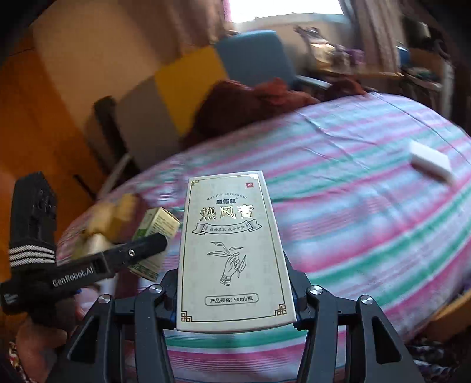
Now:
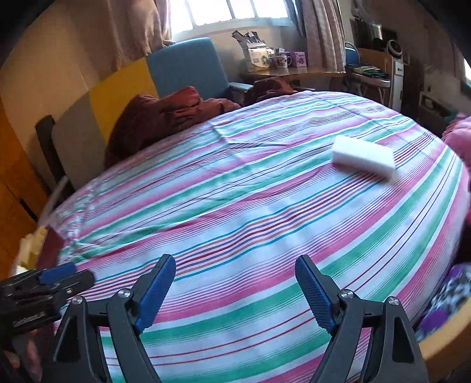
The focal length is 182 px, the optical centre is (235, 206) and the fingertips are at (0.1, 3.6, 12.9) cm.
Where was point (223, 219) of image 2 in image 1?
[343, 195]
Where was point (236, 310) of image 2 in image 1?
[366, 259]
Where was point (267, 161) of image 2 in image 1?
[362, 153]
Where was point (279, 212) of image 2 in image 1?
[382, 194]
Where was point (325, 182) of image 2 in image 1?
[407, 176]
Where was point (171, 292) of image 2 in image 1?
[312, 248]
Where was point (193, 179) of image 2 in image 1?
[305, 160]
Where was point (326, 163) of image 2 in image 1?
[404, 161]
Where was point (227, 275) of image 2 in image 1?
[355, 234]
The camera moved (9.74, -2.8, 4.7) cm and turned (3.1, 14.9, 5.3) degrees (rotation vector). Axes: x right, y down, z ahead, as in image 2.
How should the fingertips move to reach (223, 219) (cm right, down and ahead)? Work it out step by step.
Match in image 1: (343, 195)
Lens distortion: too large to triangulate
Estimated depth ≈ 19.7 cm
Right of the camera = (x − centre x) × depth ÷ focal length = (223 − 235) × 19.7 ÷ 182 = -1.3 cm
Down from the camera = (y − centre y) × depth ÷ focal length = (219 − 206) × 19.7 ÷ 182 = 1.4 cm
From the fingertips = (right, down, depth) − fingertips = (-1.3, 1.4, 19.7) − (0.1, 3.6, 12.9) = (-1.4, -2.2, 6.8) cm
Would the fingertips close on that exact spot? no
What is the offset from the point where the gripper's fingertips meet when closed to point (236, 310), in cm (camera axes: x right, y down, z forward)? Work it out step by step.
Match in image 1: (366, 259)
Lens distortion: too large to triangulate
Estimated depth ≈ 12.6 cm
Right of the camera ≈ 0.1 cm
Down from the camera ≈ 8.2 cm
From the fingertips = (right, down, depth) − fingertips = (0.1, 8.2, 12.6) − (0.1, 3.6, 12.9) = (0.0, 4.6, -0.3) cm
Would the fingertips close on that exact spot? no
